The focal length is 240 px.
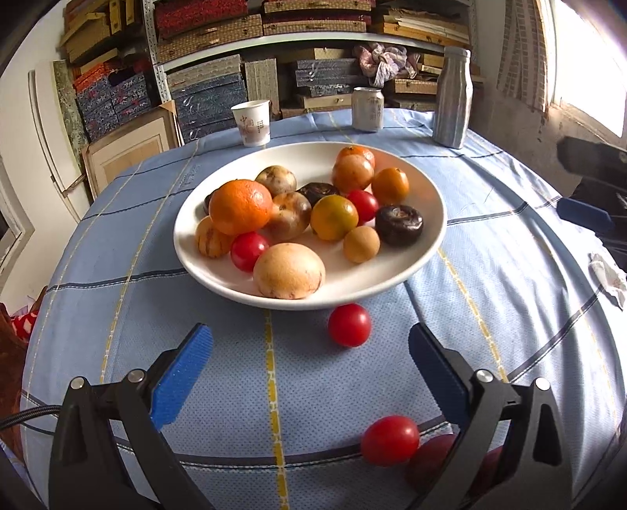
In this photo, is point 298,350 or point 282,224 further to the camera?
point 282,224

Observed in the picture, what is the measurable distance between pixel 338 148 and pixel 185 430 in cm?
34.1

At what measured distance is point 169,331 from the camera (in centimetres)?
16.4

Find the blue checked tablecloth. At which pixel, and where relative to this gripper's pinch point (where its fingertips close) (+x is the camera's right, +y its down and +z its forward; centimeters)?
[490,251], offset (18.2, -4.2, 6.2)

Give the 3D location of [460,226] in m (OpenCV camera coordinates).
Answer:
(0.160, -0.034, 0.220)

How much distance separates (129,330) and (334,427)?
18.5 cm

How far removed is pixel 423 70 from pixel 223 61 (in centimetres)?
105.7

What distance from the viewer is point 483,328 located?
0.143 m

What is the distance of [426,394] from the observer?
120 mm

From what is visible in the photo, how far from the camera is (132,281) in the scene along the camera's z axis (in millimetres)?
202

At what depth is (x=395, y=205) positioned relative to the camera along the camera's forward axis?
19.7 centimetres

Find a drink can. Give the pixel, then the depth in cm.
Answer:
[367,109], 39.0 cm

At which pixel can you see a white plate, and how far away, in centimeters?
(423, 188), 21.7 centimeters

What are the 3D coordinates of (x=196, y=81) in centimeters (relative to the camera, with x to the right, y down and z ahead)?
(-58.0, -90.7, 88.1)

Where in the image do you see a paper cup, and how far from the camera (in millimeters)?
(251, 122), 375 millimeters

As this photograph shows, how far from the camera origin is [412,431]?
8.9cm

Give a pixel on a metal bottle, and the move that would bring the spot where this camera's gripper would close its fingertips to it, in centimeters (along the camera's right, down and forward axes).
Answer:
[453, 96], offset (26.3, -33.2, 17.9)

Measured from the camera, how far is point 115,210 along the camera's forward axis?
1.027ft

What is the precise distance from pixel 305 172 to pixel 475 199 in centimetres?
22.8

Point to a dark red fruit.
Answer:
(431, 455)

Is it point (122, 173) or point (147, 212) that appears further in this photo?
point (122, 173)

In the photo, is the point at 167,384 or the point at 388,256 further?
the point at 388,256

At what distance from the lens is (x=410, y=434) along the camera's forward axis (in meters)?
0.088
